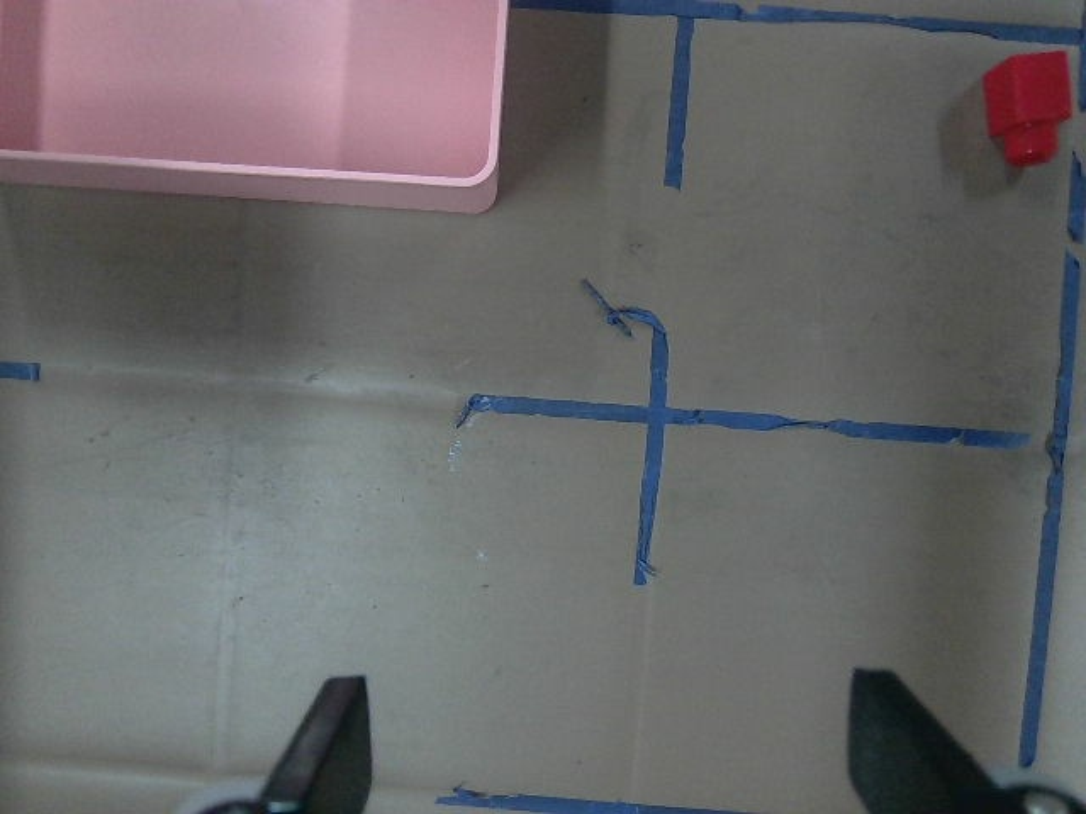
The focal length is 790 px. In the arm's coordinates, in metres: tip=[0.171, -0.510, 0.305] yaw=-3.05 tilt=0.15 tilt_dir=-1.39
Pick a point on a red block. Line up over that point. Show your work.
Red block: at (1027, 89)
Going straight down, the gripper lands at: (576, 522)
Error right in the image ≈ 0.252 m
Error up in the image ≈ 0.238 m
Image right, in the arm's axes = (cos(yaw), sin(yaw)) = (cos(-3.05), sin(-3.05)) = (-0.996, -0.091)
Image up, in the arm's axes = (-sin(yaw), cos(yaw)) = (0.091, -0.996)
Move = error right × image right + error up × image up = 0.252 × (-0.996, -0.091) + 0.238 × (0.091, -0.996) = (-0.229, -0.260) m
New position = tip + move = (0.171, -0.510) + (-0.229, -0.260) = (-0.058, -0.770) m
Distance to move = √((-0.229)² + (-0.260)²) = 0.346 m
Lined up before the move (within 0.02 m)? 0.346 ≥ 0.02, so no
